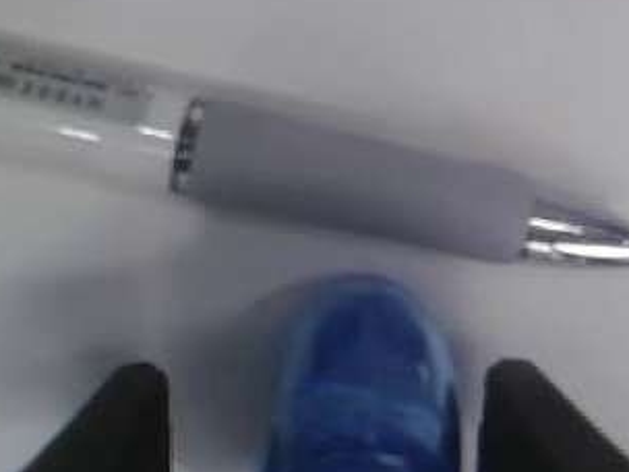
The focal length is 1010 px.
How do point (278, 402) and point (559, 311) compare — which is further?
point (559, 311)

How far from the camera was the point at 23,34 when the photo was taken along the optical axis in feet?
0.385

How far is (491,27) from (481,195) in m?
0.019

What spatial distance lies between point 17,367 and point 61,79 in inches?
1.61

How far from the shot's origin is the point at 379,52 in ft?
0.382

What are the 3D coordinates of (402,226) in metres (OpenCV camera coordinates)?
(0.010, -0.001, 0.115)

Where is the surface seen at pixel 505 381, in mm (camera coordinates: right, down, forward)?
(21, 16, 113)

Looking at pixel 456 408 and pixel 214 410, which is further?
pixel 214 410

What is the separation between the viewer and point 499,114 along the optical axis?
118mm

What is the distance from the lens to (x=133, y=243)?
0.126m

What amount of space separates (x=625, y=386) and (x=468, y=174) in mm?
36

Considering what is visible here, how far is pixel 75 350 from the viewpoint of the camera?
0.131 m

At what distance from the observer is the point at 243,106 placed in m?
0.114

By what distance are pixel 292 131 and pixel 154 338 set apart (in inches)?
1.37

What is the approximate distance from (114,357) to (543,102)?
62 mm

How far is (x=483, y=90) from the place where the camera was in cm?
11.7

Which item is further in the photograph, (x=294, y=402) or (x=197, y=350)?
(x=197, y=350)

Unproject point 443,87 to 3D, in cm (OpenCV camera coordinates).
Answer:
(1.5, -1.7, 11.7)

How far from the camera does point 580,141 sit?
0.119 meters

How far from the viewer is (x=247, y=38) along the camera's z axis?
0.382 feet
